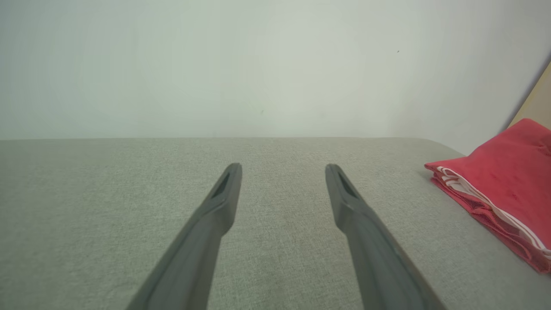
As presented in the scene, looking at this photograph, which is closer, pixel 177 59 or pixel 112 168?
pixel 112 168

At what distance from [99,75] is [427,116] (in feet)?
3.218

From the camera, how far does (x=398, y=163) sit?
14.69 inches

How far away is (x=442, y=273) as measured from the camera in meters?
0.183

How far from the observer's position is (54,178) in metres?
0.213

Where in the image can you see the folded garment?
(499,184)

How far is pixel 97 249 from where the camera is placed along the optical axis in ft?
0.502

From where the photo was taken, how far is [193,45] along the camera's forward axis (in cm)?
43.3

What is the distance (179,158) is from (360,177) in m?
0.255

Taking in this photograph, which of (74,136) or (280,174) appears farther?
(74,136)

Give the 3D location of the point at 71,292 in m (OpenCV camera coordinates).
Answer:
(-0.131, 0.093, 0.126)

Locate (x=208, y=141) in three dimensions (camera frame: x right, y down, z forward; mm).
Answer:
(-108, -10, 342)

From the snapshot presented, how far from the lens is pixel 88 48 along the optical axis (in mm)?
377

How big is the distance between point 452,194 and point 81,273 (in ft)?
1.388

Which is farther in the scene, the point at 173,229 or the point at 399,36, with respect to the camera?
the point at 399,36

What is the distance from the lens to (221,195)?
83 millimetres

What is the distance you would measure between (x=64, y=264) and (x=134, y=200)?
7.0cm

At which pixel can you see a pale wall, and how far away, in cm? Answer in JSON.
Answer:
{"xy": [258, 65], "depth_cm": 49.4}

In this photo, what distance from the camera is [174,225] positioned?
0.599ft
